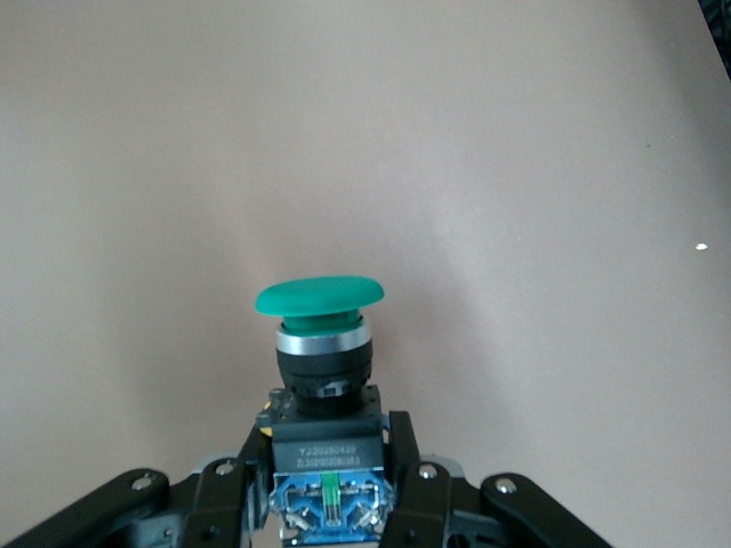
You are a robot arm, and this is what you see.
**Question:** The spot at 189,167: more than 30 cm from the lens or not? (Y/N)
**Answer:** Y

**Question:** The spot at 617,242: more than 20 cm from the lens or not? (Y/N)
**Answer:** Y

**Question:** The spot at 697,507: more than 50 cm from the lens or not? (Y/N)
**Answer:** N

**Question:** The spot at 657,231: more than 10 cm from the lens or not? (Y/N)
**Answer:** Y

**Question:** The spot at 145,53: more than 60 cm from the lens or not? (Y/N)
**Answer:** N

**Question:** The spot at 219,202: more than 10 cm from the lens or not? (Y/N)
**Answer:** Y

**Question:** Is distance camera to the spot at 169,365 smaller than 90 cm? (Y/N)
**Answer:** Y

